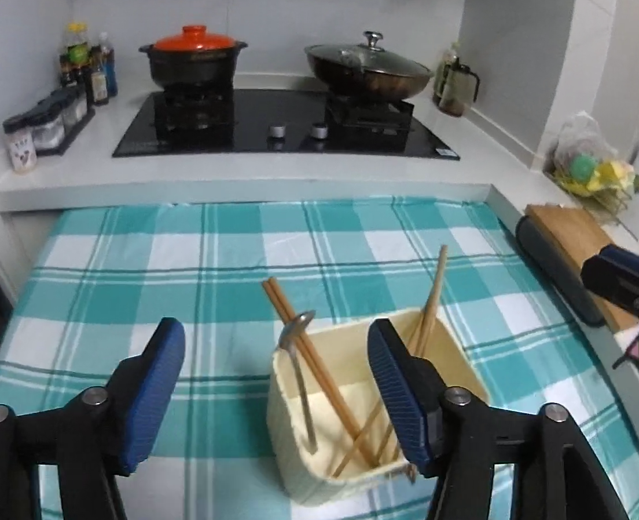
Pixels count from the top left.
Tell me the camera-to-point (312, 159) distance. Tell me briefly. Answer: 64.7 centimeters.
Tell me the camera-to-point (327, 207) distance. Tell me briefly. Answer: 62.1 centimeters.
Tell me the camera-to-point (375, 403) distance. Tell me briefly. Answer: 35.6 centimeters.
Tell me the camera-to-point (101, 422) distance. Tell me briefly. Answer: 6.5 centimeters.
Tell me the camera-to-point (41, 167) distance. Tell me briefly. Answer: 51.9 centimeters.
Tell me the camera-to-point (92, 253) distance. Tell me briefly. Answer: 46.0 centimeters.
